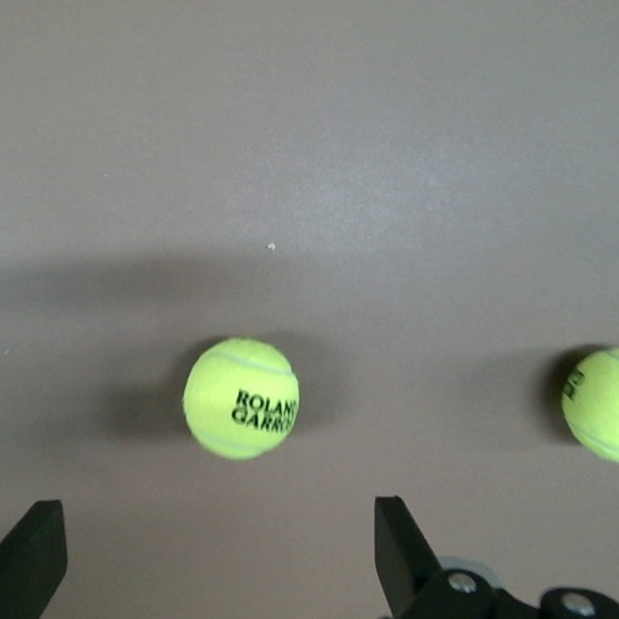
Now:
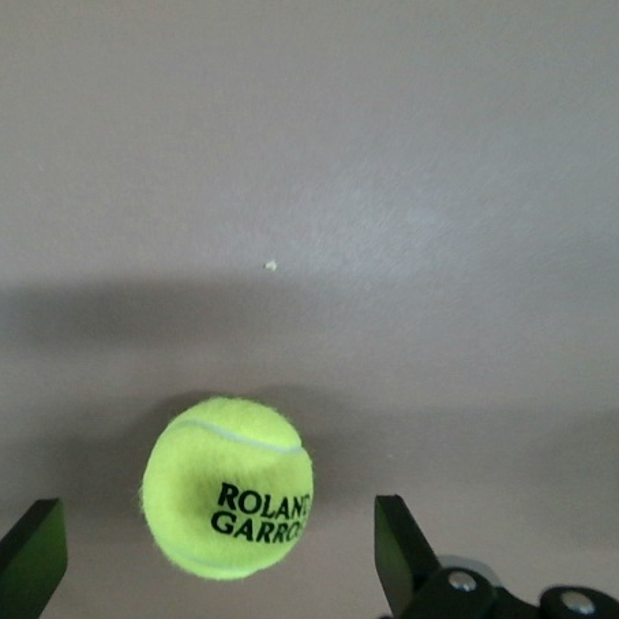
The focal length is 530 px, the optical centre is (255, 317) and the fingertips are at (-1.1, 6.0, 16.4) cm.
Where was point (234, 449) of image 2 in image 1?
[246, 370]
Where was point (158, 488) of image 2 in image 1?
[196, 395]
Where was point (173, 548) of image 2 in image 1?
[205, 434]
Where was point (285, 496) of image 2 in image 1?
[279, 400]
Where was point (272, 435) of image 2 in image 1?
[271, 362]
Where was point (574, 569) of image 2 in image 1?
[482, 465]
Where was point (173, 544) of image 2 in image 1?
[205, 430]
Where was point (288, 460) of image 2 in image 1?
[282, 379]
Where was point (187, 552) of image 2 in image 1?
[215, 435]
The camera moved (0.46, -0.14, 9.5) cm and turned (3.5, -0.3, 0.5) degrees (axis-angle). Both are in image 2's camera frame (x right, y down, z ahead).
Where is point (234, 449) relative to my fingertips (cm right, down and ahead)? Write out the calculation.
In image 1: (246, 370)
Lens distortion: small
With the camera's turn undone = (246, 370) rotated by (-3.5, 0.3, -0.5) degrees = (249, 403)
Parallax in y = 403 - 449 = -46 px
Pixels from centre = 403 - 317 = 86 px
Depth = (focal length * move down - pixels from centre * move ahead) / parallax = (530 * (-0.14) - 86 * 9.5) / (-46) = (-74.2 - 817) / (-46) = -891.2 / (-46) = 19.4 cm
Right of the camera = (x - centre x) * depth / focal length = (234 - 255) * 19.4 / 530 = -0.8 cm
Down from the camera = (y - centre y) * depth / focal length = (449 - 317) * 19.4 / 530 = 4.8 cm
From the fingertips = (right, down, depth) - fingertips = (-0.8, 4.8, 19.4) - (-1.1, 6.0, 16.4) = (0.3, -1.2, 3.0) cm
Between the fingers? no
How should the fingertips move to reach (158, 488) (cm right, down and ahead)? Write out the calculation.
In image 1: (196, 395)
Lens distortion: small
With the camera's turn undone = (196, 395) rotated by (-3.5, 0.3, -0.5) degrees = (199, 429)
Parallax in y = 429 - 488 = -59 px
Pixels from centre = 429 - 317 = 112 px
Depth = (focal length * move down - pixels from centre * move ahead) / parallax = (530 * (-0.14) - 112 * 9.5) / (-59) = (-74.2 - 1064) / (-59) = -1138.2 / (-59) = 19.3 cm
Right of the camera = (x - centre x) * depth / focal length = (158 - 255) * 19.3 / 530 = -3.5 cm
Down from the camera = (y - centre y) * depth / focal length = (488 - 317) * 19.3 / 530 = 6.2 cm
From the fingertips = (right, down, depth) - fingertips = (-3.5, 6.2, 19.3) - (-1.1, 6.0, 16.4) = (-2.4, 0.2, 2.9) cm
Between the fingers? no
